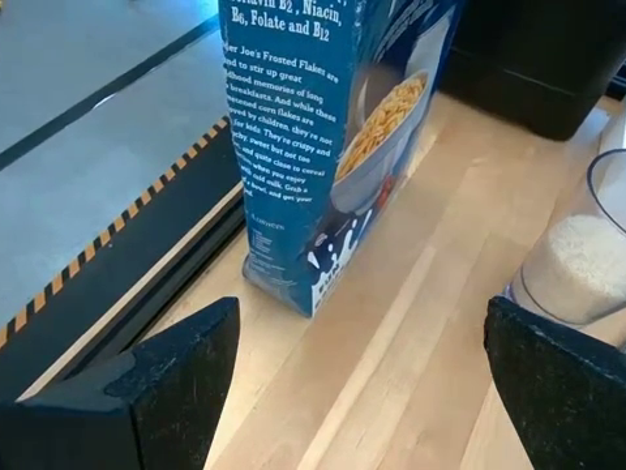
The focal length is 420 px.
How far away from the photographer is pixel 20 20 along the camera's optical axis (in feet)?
6.338

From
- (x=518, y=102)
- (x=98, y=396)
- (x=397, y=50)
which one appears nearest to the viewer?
(x=98, y=396)

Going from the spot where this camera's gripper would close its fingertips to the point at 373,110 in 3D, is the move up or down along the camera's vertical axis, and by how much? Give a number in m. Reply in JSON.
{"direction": "up", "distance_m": 0.096}

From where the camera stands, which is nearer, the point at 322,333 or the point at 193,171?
the point at 322,333

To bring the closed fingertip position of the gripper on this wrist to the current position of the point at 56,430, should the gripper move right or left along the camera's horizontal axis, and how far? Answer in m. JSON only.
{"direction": "left", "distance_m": 0.039}

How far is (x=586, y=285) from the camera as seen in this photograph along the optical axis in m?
0.276

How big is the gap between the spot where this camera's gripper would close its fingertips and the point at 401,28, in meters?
0.182

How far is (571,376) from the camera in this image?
7.1cm

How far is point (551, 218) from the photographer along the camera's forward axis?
0.431 meters

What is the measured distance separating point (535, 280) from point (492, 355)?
0.249 meters

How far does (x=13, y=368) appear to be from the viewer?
1063 millimetres

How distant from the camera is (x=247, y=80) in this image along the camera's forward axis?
0.585 ft

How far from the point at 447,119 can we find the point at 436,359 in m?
0.308

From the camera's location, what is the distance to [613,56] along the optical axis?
1.361ft

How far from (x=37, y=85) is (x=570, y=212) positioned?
1.981 metres

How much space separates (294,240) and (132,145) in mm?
1483

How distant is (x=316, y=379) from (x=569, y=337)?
0.849 feet

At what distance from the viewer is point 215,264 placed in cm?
36.5

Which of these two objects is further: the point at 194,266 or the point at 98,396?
the point at 194,266

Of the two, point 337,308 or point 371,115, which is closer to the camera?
point 371,115

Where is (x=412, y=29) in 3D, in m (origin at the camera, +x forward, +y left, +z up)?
(0.246, -0.058, 0.120)

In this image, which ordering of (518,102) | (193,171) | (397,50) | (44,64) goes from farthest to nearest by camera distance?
(44,64) > (193,171) > (518,102) > (397,50)

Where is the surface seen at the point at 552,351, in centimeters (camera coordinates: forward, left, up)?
(7.6, -4.4, -2.1)

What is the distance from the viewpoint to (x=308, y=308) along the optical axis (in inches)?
12.91

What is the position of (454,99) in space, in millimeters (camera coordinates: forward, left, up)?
(538, -181, 173)

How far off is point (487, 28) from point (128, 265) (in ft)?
3.749

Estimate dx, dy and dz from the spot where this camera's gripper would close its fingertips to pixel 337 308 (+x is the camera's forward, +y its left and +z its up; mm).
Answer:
(245, -9, -42)
